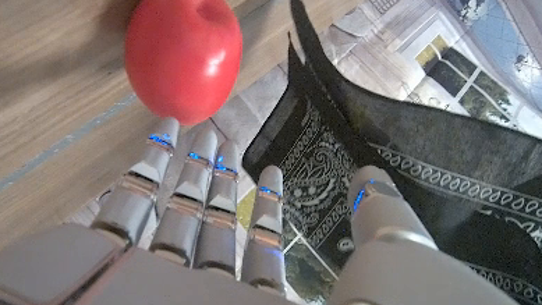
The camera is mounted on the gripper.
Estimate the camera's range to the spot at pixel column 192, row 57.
Close to 0.181 meters.
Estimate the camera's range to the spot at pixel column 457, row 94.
Close to 0.784 meters.
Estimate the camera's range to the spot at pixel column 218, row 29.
Close to 0.189 meters.
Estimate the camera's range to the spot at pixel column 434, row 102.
Close to 0.746 meters.
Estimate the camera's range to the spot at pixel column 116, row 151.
Close to 0.377 meters.
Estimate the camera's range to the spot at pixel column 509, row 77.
Close to 0.931 meters.
